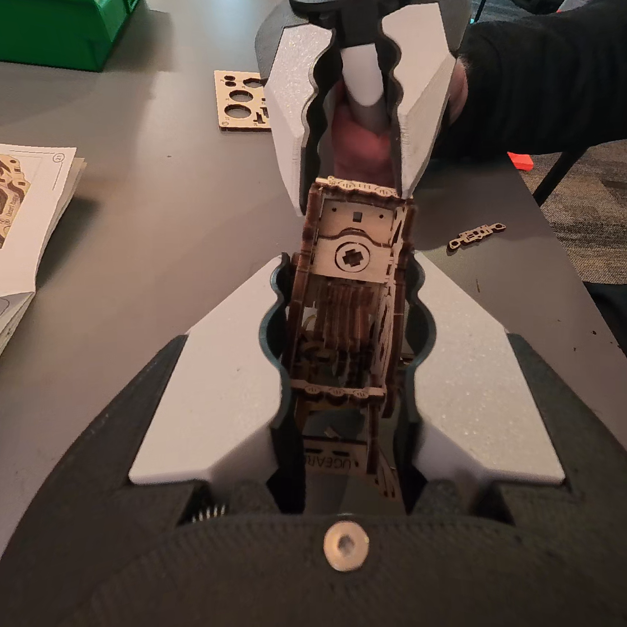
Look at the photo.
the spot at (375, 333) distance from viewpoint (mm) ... 141
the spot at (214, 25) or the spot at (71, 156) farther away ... spot at (214, 25)
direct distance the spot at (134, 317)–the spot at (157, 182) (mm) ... 105
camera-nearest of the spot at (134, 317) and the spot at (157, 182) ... spot at (134, 317)
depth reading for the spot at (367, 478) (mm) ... 135
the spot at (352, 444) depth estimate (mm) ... 133
